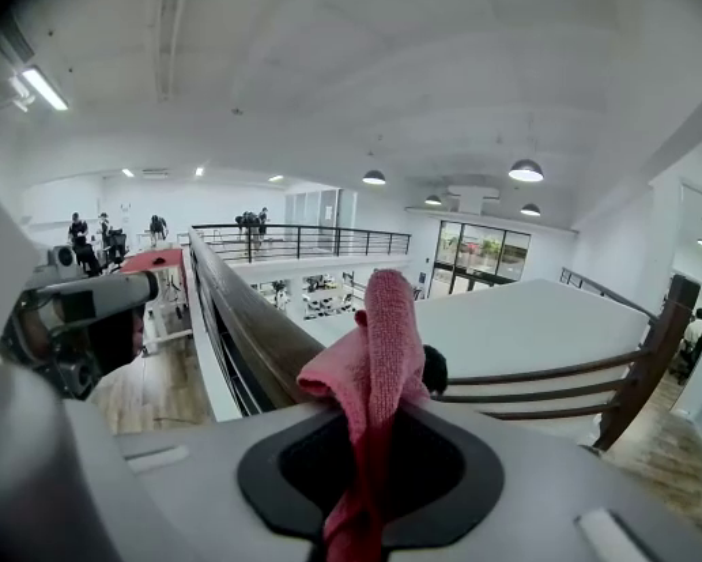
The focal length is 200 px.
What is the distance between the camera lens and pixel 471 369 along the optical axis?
1264 millimetres

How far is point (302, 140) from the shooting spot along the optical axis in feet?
13.28

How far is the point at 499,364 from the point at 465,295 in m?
0.54

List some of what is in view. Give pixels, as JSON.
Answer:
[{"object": "cloth", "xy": [378, 353]}]

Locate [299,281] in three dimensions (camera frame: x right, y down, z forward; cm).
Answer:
(-129.8, -0.8, 521.4)

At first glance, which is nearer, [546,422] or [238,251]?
[546,422]

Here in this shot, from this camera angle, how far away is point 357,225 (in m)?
6.20

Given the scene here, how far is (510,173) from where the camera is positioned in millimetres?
2122

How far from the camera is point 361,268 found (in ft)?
21.37

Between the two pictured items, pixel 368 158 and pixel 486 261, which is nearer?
pixel 368 158

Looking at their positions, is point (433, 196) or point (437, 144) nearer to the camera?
point (437, 144)

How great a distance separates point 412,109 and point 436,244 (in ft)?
16.11

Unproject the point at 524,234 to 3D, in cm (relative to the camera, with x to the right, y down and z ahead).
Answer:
(519.4, -152.2, 488.3)

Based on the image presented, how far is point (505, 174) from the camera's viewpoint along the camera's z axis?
396.1cm

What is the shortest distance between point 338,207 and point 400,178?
2.23 m

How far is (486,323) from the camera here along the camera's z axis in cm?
118.4

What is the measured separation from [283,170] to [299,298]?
121.11 inches

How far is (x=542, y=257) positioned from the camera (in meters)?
4.43
